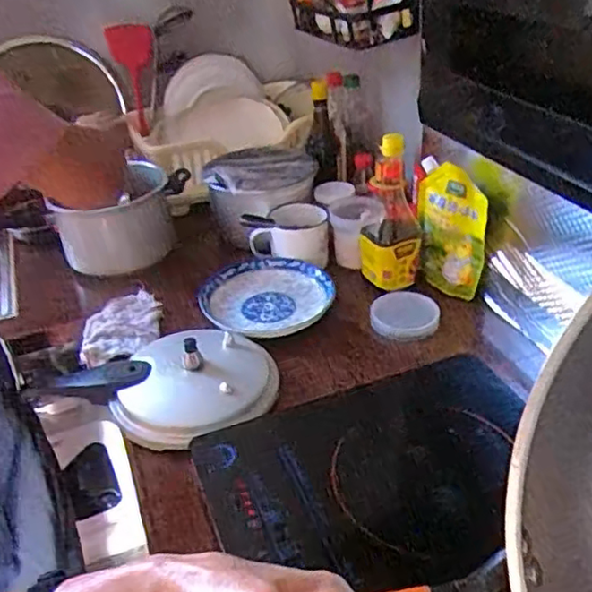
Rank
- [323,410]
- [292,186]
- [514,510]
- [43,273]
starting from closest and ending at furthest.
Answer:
[514,510], [323,410], [292,186], [43,273]

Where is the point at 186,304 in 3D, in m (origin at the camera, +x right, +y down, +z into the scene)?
(-0.181, 0.015, 1.067)

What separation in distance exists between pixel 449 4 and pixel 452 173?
0.251 metres

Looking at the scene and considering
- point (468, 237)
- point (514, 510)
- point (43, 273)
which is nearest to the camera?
point (514, 510)

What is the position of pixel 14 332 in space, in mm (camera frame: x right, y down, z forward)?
(-433, 57, 995)

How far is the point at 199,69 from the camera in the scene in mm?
1370

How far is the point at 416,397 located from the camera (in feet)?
2.458

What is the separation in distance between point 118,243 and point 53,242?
24.6 cm

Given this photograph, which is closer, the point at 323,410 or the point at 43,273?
the point at 323,410

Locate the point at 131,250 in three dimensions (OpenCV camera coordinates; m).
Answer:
(-0.278, -0.077, 1.088)

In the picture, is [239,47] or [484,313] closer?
[484,313]

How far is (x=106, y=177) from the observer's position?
3.932 ft

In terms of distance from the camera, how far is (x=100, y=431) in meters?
1.392

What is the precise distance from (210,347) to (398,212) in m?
0.398

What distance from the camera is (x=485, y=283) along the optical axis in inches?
39.83

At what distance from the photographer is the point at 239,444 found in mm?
746

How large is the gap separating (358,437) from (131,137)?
2.550 feet

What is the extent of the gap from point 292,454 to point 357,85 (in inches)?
28.50

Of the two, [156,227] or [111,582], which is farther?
[156,227]

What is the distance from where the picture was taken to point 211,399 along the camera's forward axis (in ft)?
2.651

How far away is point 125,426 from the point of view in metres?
0.806

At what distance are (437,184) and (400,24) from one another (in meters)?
0.250

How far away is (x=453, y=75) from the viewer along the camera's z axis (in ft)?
2.990
